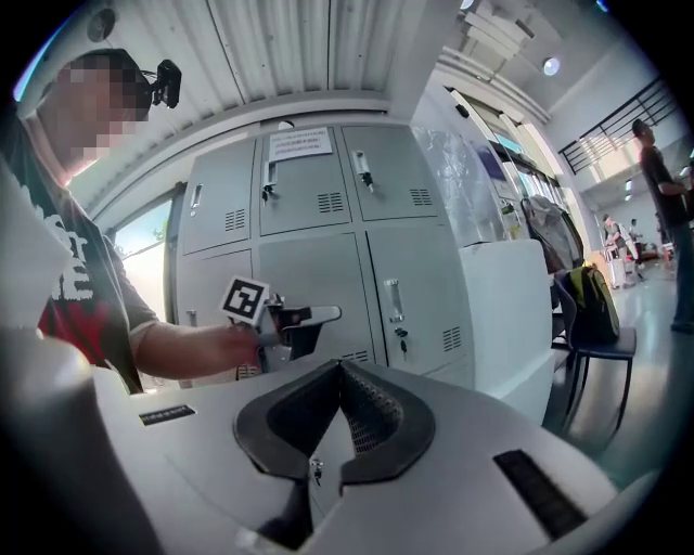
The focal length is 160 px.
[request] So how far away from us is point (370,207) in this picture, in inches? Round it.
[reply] 18 in
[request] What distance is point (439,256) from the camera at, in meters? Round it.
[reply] 0.45 m
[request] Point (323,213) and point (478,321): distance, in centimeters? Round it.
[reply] 58 cm
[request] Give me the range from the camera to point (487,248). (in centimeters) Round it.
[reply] 41 cm
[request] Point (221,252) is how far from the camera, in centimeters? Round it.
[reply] 41 cm
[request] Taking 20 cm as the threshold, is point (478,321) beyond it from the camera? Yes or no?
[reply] Yes
